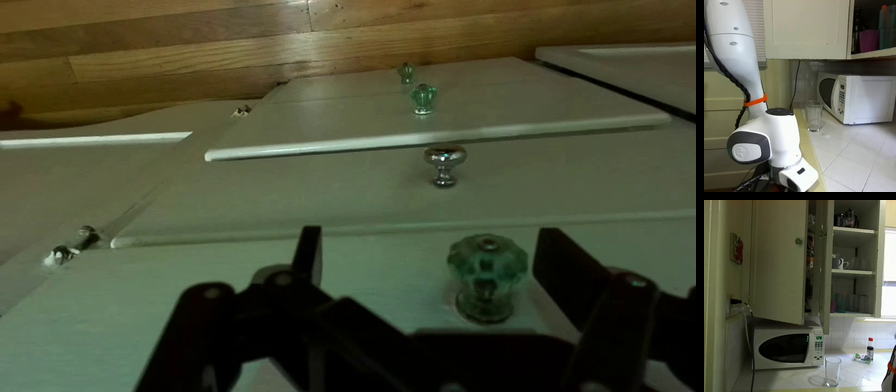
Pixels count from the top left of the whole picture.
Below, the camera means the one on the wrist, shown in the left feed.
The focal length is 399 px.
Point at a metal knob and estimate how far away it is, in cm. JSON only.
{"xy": [443, 166], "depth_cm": 28.5}
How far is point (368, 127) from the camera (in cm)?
43.3
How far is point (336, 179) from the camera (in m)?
0.33
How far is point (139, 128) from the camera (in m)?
0.59
